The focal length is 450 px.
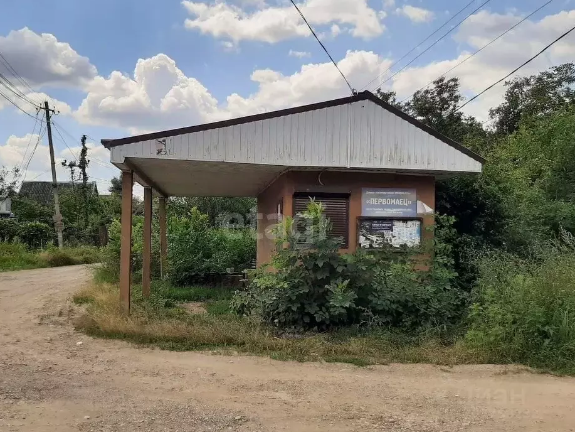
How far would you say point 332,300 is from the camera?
6231 mm

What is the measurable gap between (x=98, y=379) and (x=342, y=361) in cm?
280

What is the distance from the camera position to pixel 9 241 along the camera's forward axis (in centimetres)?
2099

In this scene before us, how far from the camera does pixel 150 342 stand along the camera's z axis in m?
6.11

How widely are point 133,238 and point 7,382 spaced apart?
27.2ft

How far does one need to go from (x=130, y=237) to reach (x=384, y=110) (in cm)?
481

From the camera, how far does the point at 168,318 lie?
7283 millimetres

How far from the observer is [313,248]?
667 centimetres

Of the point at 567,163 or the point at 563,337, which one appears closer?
the point at 563,337

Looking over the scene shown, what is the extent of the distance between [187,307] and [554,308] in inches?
246

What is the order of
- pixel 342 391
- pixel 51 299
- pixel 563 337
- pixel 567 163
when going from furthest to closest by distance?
pixel 567 163 → pixel 51 299 → pixel 563 337 → pixel 342 391

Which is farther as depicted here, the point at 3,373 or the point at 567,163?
the point at 567,163

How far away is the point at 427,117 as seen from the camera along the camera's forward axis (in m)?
24.8

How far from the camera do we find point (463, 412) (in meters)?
4.04

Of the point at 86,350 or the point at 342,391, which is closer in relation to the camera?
the point at 342,391

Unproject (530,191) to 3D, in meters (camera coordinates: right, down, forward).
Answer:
(5.69, -0.58, 10.61)

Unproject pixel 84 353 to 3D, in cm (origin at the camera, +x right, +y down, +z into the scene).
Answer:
(-264, 178, 570)

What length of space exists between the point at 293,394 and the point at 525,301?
11.4ft

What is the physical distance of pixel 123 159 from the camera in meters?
6.88

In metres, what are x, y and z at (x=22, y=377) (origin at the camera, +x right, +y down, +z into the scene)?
(-2.87, 1.75, 4.73)

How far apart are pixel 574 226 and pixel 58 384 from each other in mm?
10572

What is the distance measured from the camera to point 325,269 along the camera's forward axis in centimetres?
656

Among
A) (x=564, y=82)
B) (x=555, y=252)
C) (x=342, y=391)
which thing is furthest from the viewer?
(x=564, y=82)
